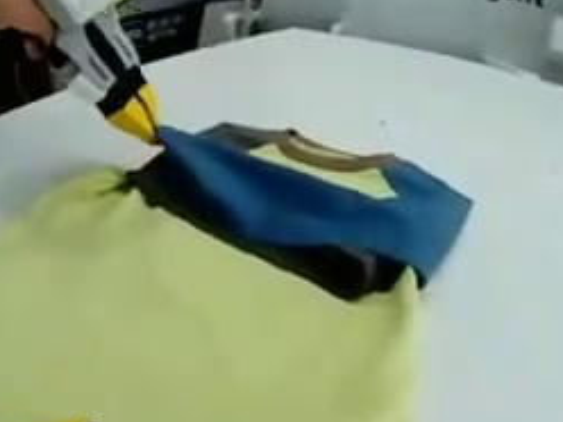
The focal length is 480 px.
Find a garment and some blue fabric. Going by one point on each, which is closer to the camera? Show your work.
Garment: pixel (248, 395), depth: about 23.9 cm
Blue fabric: pixel (269, 203), depth: about 39.3 cm
Depths: 23.9 < 39.3
Closer to the camera: garment
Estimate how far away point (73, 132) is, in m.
0.537
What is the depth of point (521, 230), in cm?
41.2
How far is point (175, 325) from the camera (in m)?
0.280
